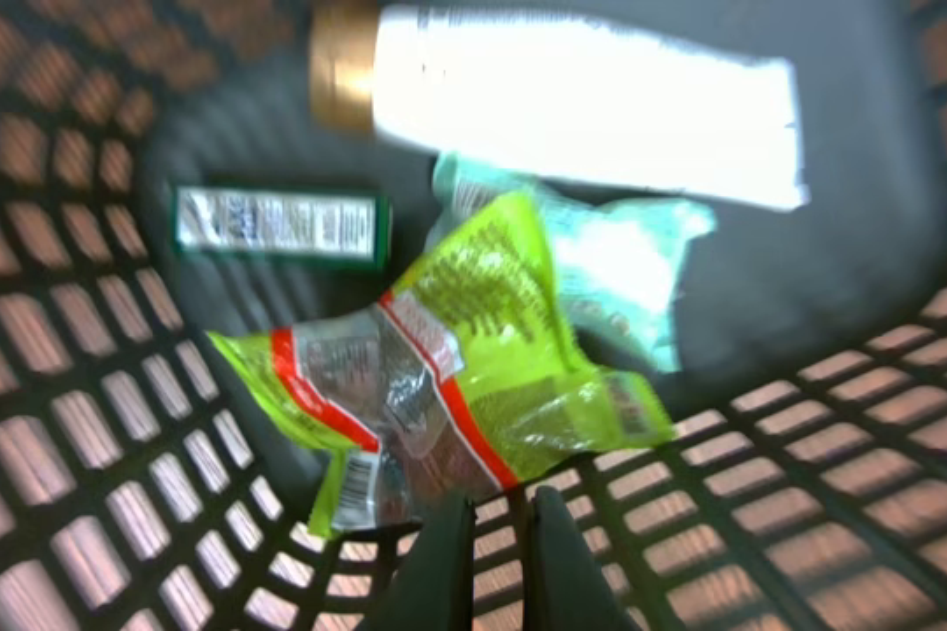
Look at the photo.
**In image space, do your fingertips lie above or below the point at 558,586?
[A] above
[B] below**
[A] above

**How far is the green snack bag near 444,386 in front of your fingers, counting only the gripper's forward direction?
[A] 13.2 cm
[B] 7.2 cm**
[A] 13.2 cm

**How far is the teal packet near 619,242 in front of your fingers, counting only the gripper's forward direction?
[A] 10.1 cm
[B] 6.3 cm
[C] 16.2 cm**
[C] 16.2 cm

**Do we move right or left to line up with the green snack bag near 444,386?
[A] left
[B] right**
[A] left

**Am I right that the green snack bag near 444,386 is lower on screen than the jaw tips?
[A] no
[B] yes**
[A] no

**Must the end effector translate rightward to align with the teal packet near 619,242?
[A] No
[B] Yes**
[B] Yes

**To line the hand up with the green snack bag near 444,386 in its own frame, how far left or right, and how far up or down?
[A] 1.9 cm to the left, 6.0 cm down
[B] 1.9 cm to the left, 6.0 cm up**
[A] 1.9 cm to the left, 6.0 cm down

